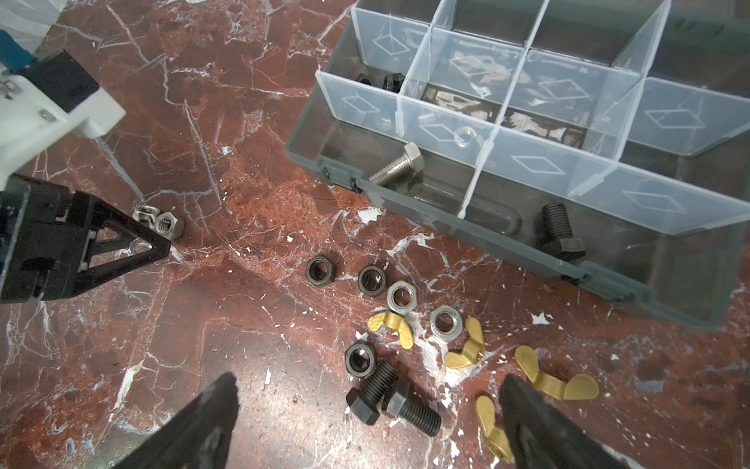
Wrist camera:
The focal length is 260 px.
From the camera's view, is the claim 'the black bolt at pixel (561, 230) is not right of the silver bolt at pixel (395, 166)' mistaken?
Answer: Yes.
Suppose someone mistakenly exchanged the positions of the black bolt at pixel (561, 230) and the silver bolt at pixel (395, 166). Would the black bolt at pixel (561, 230) end up on the left or right of the silver bolt at pixel (395, 166) from this camera's view?
Answer: Left.
